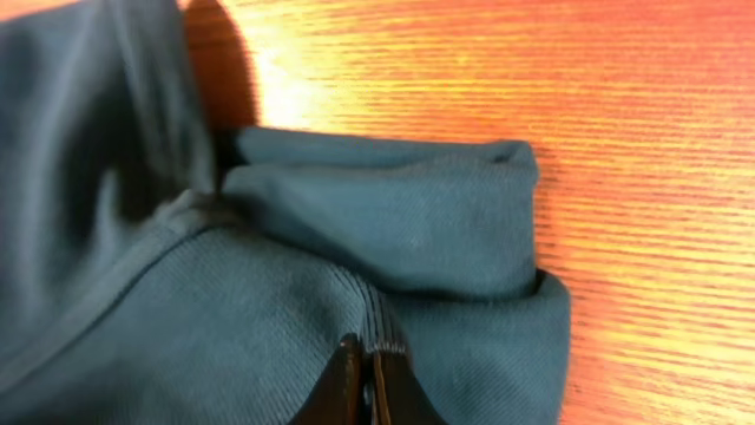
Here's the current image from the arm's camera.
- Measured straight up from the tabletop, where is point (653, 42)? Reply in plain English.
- Its height is 0.0 cm.
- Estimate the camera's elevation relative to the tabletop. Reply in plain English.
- The camera is at 12.8 cm.
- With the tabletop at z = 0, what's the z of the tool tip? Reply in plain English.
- I'd estimate 4.4 cm.
